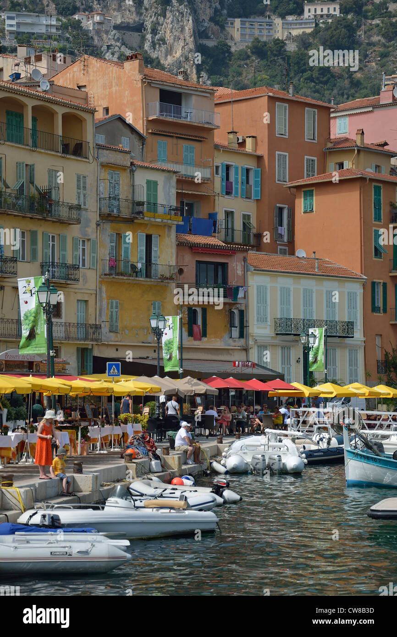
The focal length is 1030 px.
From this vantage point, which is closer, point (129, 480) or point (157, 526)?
point (157, 526)

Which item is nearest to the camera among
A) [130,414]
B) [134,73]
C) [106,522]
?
[106,522]

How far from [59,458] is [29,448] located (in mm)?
4936

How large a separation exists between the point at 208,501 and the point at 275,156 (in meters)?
45.1

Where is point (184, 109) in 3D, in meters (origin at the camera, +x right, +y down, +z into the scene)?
(-0.83, -12.35, 61.12)

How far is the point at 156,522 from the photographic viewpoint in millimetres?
20906

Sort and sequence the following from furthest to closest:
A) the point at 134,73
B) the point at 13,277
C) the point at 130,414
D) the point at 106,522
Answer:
the point at 134,73 > the point at 13,277 > the point at 130,414 > the point at 106,522

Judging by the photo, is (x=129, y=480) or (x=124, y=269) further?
(x=124, y=269)

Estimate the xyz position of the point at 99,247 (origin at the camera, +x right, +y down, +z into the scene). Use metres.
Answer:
(-4.89, -3.51, 50.97)

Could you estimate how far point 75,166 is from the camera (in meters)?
50.2

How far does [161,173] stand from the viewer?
5528cm

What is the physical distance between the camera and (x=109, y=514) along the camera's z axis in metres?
20.1

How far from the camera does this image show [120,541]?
1786 cm

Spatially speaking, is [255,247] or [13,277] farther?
[255,247]

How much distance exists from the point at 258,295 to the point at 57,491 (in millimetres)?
36347

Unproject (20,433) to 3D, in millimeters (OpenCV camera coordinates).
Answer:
(-4617, 2989, 26797)

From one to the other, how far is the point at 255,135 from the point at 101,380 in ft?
114

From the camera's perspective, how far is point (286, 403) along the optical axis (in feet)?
171

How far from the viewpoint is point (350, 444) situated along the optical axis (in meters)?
32.2

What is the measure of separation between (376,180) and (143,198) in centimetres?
1727

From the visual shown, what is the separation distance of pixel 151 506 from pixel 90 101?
4293 cm

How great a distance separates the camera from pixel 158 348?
132 ft

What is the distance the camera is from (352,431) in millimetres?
48344
